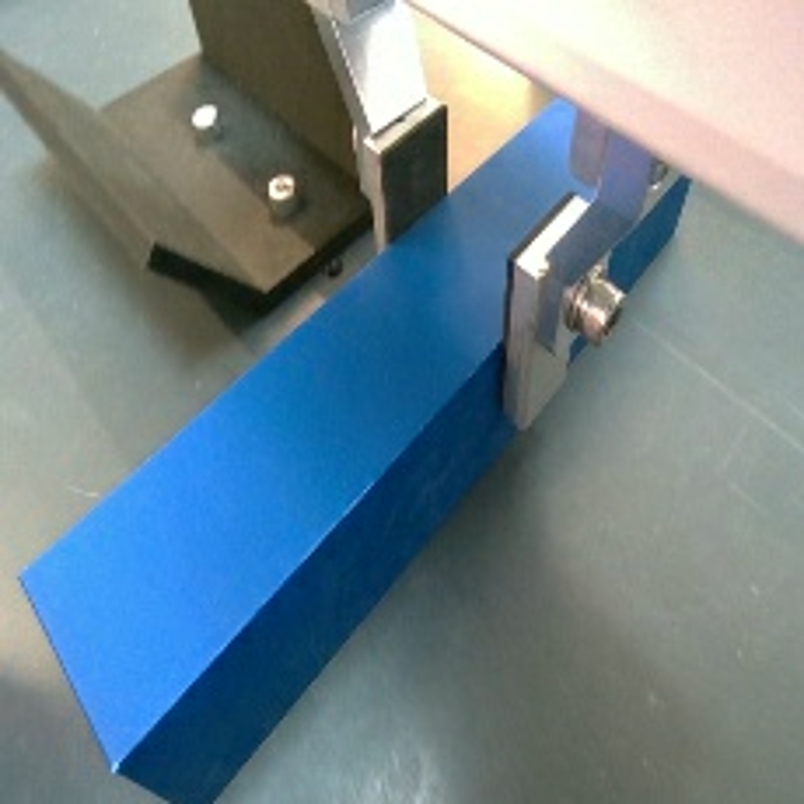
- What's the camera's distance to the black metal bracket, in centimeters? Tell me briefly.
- It's roughly 20.5 cm from the lens.
